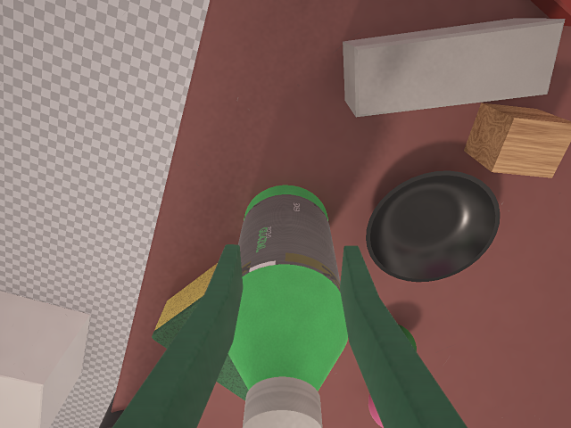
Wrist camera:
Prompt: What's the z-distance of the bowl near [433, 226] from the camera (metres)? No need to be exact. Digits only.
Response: 0.26

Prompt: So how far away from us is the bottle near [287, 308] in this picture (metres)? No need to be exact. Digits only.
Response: 0.15

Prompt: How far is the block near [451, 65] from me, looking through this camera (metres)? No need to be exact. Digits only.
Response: 0.17

